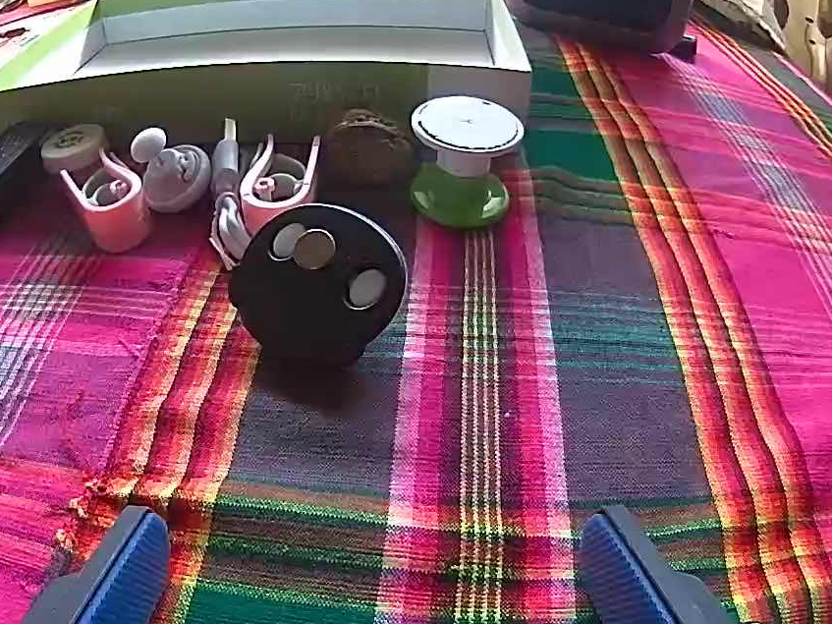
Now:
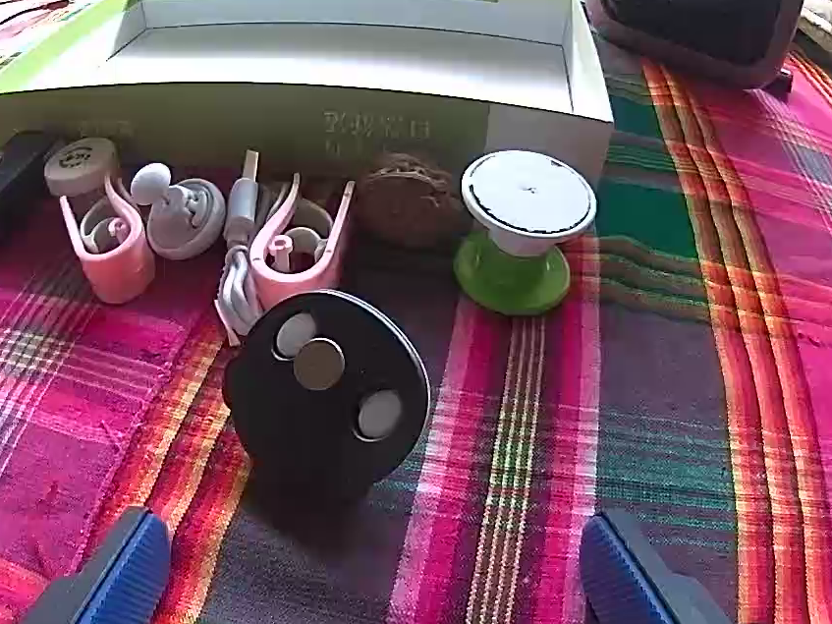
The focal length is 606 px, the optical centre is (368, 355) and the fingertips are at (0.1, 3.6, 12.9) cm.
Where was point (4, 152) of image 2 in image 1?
out of view
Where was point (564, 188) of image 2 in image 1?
[495, 119]
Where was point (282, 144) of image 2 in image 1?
[253, 116]
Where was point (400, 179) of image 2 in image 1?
[359, 127]
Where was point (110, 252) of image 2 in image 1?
[114, 204]
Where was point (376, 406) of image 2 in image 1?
[364, 282]
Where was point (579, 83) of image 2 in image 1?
[501, 53]
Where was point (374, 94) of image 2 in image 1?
[330, 65]
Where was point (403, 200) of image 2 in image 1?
[363, 145]
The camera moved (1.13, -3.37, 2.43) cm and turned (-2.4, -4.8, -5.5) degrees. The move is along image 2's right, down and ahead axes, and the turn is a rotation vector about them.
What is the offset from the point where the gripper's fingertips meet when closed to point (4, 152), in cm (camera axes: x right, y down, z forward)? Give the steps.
Same point in image 1: out of view, so can't triangulate
Estimated depth ≈ 18.5 cm
Right of the camera ≈ -13.4 cm
Down from the camera ≈ -7.5 cm
From the fingertips = (right, down, depth) - fingertips = (-13.4, -7.5, 18.5) - (0.1, 3.6, 12.9) = (-13.5, -11.1, 5.6) cm
Would the fingertips close on that exact spot? no
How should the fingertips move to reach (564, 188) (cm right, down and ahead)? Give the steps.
Same point in image 1: (495, 119)
Lens distortion: too large to triangulate
Estimated depth ≈ 14.4 cm
Right of the camera ≈ 5.0 cm
Down from the camera ≈ -4.3 cm
From the fingertips = (right, down, depth) - fingertips = (5.0, -4.3, 14.4) - (0.1, 3.6, 12.9) = (4.9, -7.9, 1.5) cm
Would the fingertips close on that exact spot? no
